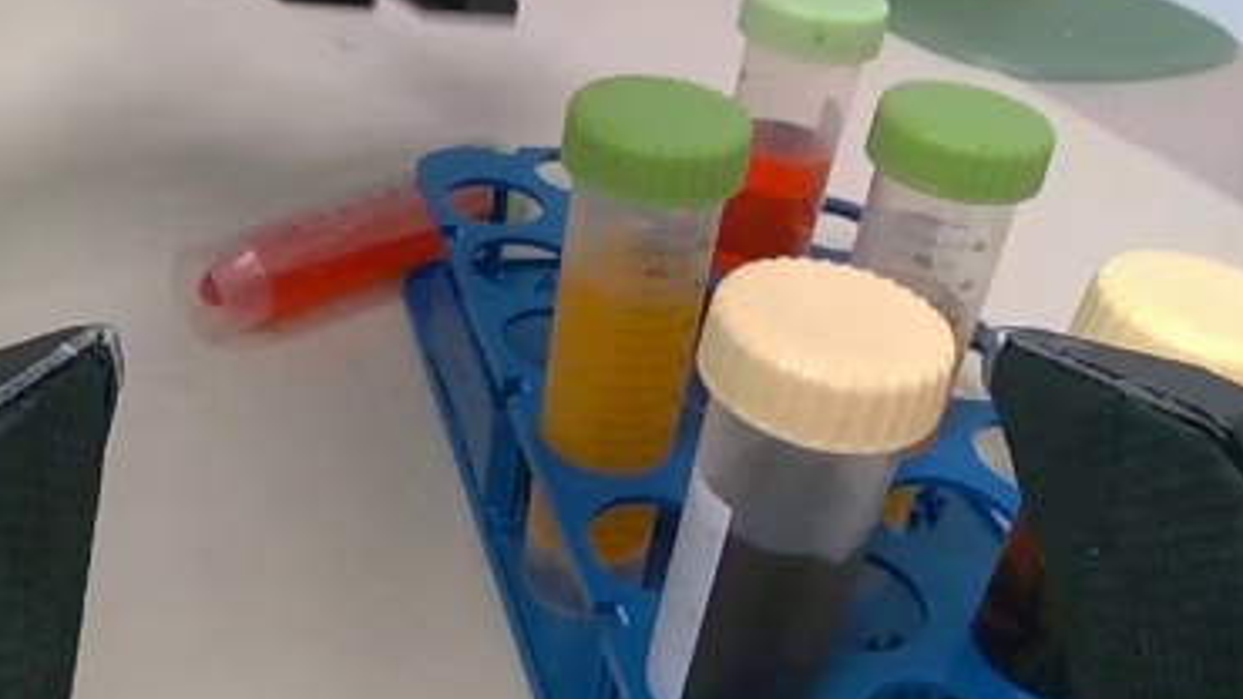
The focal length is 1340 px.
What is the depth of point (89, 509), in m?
0.09
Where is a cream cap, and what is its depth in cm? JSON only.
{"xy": [824, 354], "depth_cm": 17.8}
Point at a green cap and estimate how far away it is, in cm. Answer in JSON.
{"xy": [972, 146], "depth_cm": 25.1}
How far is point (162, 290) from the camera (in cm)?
38.4
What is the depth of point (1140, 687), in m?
0.08
